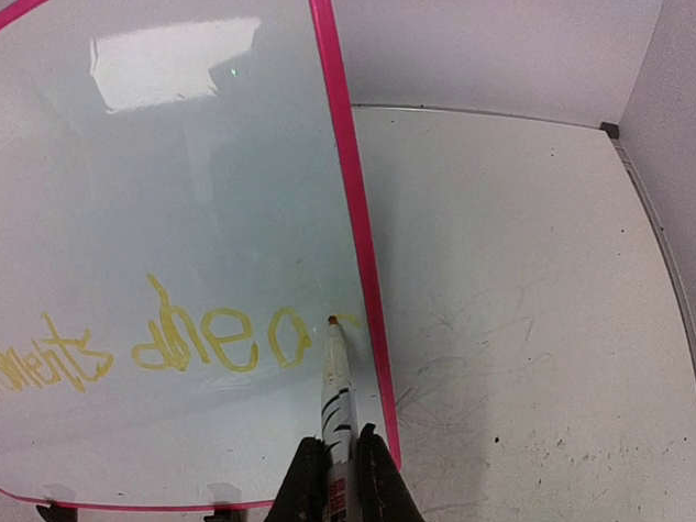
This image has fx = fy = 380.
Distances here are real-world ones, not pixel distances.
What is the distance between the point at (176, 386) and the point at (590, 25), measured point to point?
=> approx. 55.3 cm
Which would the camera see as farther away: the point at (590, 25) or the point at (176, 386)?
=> the point at (590, 25)
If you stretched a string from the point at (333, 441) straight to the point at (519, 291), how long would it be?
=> approx. 26.7 cm
